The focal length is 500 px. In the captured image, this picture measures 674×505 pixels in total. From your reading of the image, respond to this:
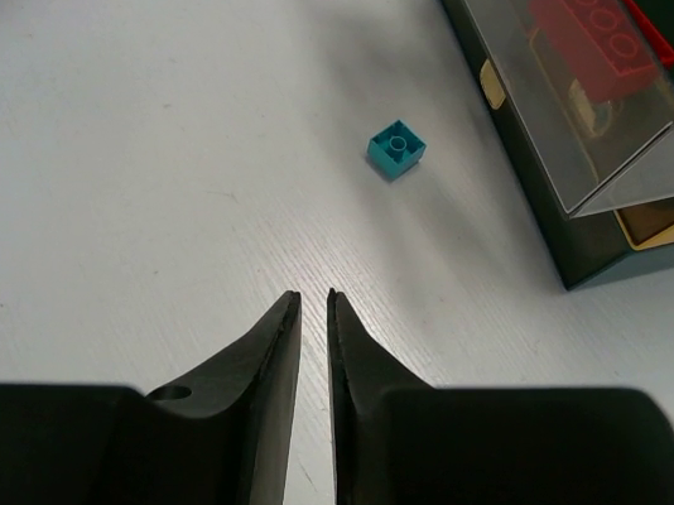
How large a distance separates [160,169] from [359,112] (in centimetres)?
16.7

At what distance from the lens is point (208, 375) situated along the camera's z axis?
84 millimetres

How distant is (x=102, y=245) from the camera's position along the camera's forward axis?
353 mm

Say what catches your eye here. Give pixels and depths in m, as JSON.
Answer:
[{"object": "pulled-out drawer", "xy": [511, 53], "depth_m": 0.227}, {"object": "teal cube", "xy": [396, 149], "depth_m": 0.378}]

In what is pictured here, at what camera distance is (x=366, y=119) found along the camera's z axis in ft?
1.355

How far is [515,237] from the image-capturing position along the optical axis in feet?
1.253

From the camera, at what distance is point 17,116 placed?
387mm

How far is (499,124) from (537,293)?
0.146 m

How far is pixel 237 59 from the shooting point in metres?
0.426

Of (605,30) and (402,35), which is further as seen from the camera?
(402,35)

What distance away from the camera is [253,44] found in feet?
1.424

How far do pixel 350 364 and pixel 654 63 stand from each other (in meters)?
0.139

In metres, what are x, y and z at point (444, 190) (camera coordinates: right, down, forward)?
(0.086, -0.050, 0.393)

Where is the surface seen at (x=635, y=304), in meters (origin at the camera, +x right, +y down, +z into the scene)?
(0.224, 0.039, 0.369)

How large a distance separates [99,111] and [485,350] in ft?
1.152

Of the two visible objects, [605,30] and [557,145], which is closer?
[605,30]

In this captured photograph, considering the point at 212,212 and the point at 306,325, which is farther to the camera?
the point at 212,212

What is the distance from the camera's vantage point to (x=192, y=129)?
1.297ft
